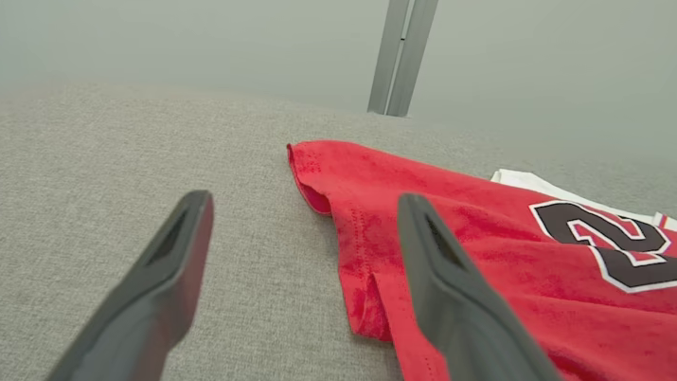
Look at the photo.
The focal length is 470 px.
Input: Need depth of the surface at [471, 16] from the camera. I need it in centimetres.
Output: 77.4
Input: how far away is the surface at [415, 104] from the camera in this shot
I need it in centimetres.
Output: 85.4
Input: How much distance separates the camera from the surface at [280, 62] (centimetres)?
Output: 80.2
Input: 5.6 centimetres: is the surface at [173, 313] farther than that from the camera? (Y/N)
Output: Y
